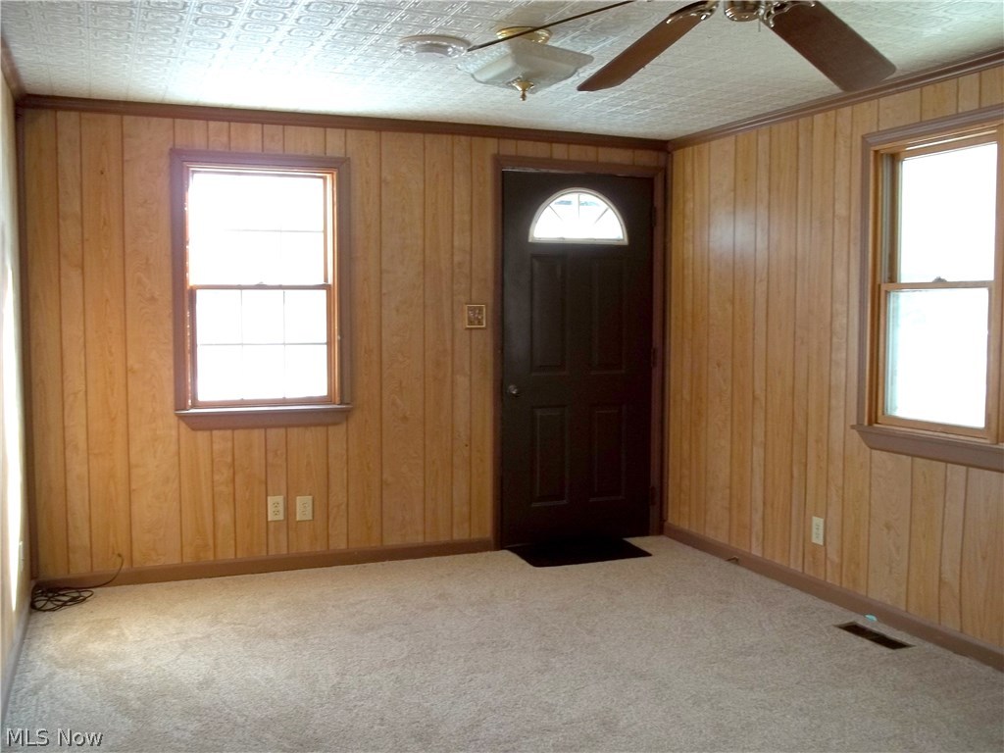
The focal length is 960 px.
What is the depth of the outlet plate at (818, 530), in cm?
436.9
